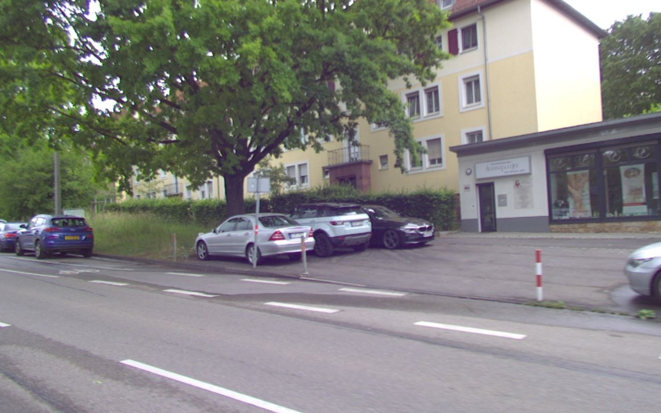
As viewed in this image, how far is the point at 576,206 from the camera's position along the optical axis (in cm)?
2373

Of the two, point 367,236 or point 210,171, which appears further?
point 210,171

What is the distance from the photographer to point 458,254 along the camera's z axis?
584 inches

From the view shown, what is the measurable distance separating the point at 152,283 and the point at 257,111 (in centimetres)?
839

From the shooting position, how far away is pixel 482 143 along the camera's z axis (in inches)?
836

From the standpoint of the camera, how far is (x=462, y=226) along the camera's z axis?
2263cm

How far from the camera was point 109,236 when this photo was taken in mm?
26243

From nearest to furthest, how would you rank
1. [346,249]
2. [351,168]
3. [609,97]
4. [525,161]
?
[346,249] < [525,161] < [351,168] < [609,97]

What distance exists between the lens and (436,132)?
1068 inches

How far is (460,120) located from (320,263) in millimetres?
14572

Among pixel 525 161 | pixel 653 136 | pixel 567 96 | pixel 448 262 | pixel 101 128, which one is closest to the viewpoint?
pixel 448 262

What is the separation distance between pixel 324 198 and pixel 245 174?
634cm

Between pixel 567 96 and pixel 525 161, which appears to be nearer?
pixel 525 161

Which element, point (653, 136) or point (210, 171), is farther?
point (210, 171)

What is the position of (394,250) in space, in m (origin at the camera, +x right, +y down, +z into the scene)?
(2.10, 1.41, 16.38)

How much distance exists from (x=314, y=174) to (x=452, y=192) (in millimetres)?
13574

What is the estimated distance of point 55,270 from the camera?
16219 millimetres

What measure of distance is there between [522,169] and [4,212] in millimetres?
35654

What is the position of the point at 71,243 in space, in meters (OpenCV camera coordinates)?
(-9.68, 1.34, 19.33)

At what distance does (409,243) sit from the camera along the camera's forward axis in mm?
16212

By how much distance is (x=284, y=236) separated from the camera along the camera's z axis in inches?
539

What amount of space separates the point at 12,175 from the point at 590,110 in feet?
122

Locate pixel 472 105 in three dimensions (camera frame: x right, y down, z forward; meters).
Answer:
(7.38, -5.06, 25.73)
